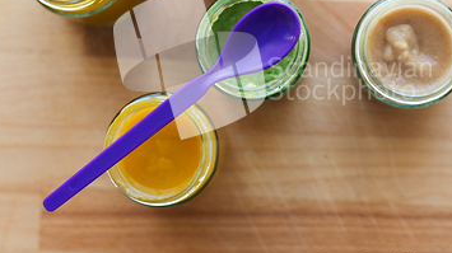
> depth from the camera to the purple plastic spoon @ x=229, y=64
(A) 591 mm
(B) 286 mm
(B)
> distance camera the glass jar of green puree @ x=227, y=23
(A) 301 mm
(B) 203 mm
(A)
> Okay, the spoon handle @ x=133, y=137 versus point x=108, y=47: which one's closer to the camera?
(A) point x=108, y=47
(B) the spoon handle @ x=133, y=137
(B)
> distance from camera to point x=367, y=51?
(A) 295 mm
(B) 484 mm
(A)
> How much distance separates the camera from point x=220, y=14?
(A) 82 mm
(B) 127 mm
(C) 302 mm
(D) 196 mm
(C)
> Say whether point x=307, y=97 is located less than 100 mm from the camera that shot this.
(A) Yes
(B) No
(B)
